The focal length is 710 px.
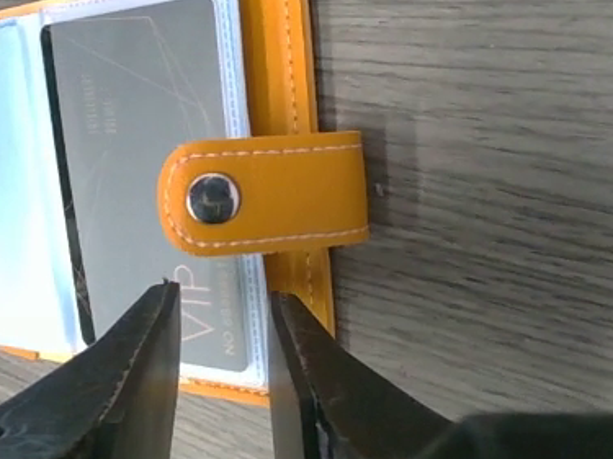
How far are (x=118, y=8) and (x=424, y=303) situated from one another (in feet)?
0.31

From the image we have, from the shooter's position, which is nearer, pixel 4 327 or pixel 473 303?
pixel 473 303

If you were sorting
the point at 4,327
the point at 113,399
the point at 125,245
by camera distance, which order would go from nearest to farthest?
the point at 113,399
the point at 125,245
the point at 4,327

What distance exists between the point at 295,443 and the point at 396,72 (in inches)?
3.07

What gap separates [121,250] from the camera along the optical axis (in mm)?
175

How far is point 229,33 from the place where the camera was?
0.15 m

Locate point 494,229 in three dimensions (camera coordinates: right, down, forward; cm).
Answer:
(3.5, 0.0, 13.7)

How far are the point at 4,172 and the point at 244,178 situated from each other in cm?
9.7

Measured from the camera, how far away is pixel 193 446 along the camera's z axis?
0.626 feet

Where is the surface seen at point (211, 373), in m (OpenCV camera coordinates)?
(-0.023, 0.034, 0.168)

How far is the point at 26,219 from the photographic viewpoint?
0.637 ft

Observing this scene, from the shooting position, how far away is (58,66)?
0.17 m

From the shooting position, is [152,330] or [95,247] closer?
[152,330]

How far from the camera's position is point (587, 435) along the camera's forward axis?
0.118 ft

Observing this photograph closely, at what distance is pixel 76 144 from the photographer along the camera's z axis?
0.17m

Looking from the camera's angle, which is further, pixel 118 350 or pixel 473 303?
pixel 473 303

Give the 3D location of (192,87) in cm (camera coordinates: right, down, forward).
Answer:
(-2.6, -3.1, 15.5)

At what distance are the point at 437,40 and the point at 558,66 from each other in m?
0.02

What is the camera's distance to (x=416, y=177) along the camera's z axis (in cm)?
14.3

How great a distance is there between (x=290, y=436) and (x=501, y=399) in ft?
0.19

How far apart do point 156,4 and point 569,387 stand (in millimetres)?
116

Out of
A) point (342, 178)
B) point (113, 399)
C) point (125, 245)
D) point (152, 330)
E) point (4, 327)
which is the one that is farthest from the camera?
point (4, 327)

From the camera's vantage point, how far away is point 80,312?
18.8 cm
